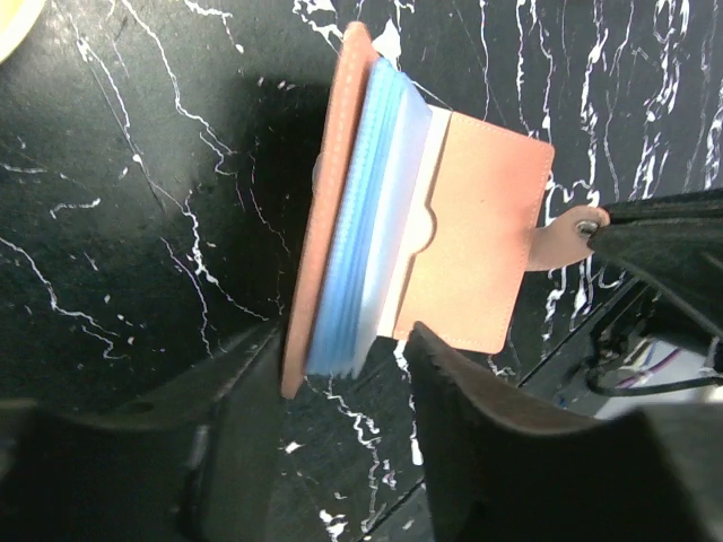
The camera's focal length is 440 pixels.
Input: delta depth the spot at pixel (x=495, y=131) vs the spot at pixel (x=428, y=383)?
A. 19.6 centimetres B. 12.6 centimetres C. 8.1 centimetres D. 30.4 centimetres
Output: C
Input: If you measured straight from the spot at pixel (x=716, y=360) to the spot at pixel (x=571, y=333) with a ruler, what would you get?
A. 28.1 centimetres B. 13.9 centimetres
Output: B
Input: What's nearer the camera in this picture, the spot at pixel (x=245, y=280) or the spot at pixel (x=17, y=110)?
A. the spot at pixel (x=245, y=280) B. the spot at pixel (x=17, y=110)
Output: B
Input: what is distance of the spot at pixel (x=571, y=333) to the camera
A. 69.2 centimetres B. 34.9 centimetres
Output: B
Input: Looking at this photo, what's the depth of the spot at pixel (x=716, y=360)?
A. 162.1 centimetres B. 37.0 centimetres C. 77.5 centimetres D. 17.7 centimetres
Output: B
